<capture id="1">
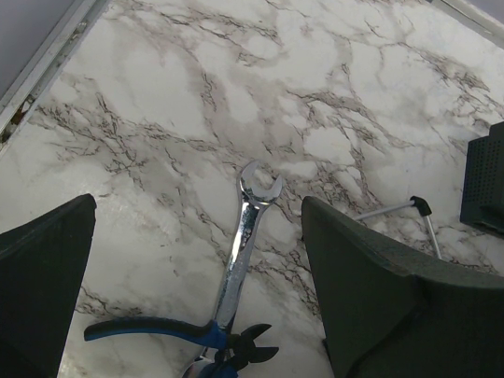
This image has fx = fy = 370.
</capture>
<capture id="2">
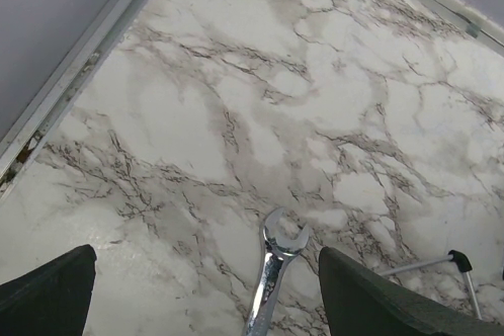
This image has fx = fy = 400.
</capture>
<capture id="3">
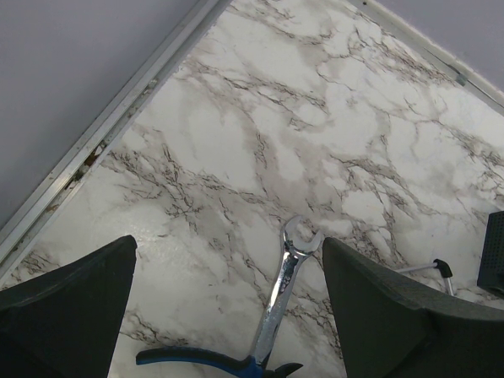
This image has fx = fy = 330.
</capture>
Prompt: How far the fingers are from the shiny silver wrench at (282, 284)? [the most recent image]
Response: Approximately 204 mm

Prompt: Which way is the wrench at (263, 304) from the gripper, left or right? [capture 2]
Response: Right

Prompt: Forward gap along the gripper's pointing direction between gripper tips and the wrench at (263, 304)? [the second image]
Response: Approximately 69 mm

